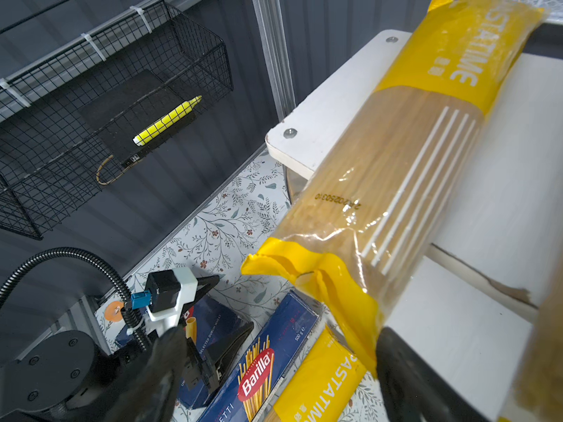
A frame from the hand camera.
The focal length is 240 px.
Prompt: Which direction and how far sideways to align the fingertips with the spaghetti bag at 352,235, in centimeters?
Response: 4 centimetres to the right.

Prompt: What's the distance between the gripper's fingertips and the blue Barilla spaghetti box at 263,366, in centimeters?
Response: ~36 centimetres.

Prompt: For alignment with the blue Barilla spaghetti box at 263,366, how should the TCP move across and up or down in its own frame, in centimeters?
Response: 3 centimetres to the left and 31 centimetres down.

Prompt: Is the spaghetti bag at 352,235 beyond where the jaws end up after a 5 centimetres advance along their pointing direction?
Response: No.

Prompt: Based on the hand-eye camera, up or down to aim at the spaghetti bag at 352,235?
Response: Up.

